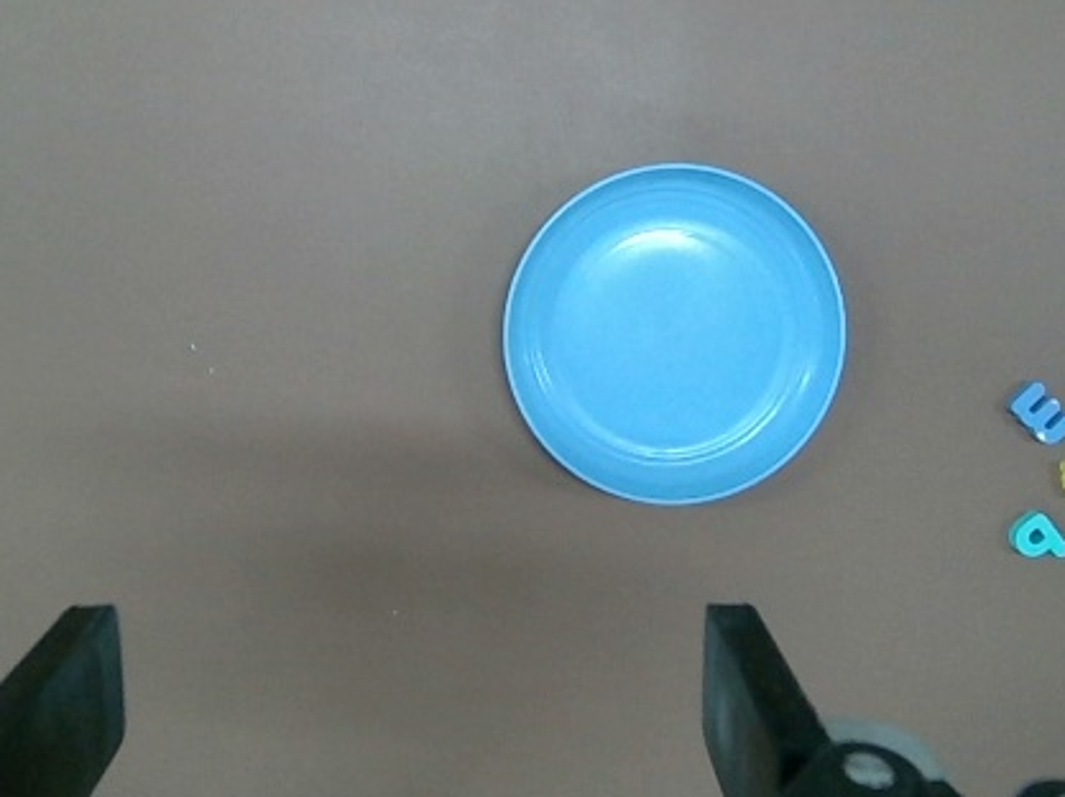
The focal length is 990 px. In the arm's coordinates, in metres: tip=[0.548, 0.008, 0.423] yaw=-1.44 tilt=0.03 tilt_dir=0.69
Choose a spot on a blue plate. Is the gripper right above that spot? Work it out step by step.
Blue plate: pixel (678, 305)
Going straight down, the gripper lands at: (472, 310)
Gap right in the image ≈ 0.122 m
Gap up in the image ≈ 0.001 m
Image right, in the arm's axes = (cos(yaw), sin(yaw)) = (cos(-1.44), sin(-1.44)) = (0.130, -0.991)
Image up, in the arm's axes = (-sin(yaw), cos(yaw)) = (0.991, 0.130)
Move = gap right × image right + gap up × image up = 0.122 × (0.130, -0.991) + 0.001 × (0.991, 0.130) = (0.017, -0.121) m
Target = tip + move = (0.548, 0.008) + (0.017, -0.121) = (0.565, -0.113) m
Distance to move = √(0.017² + (-0.121)²) = 0.122 m
Lined up (within 0.02 m)? 0.122 ≥ 0.02, so no
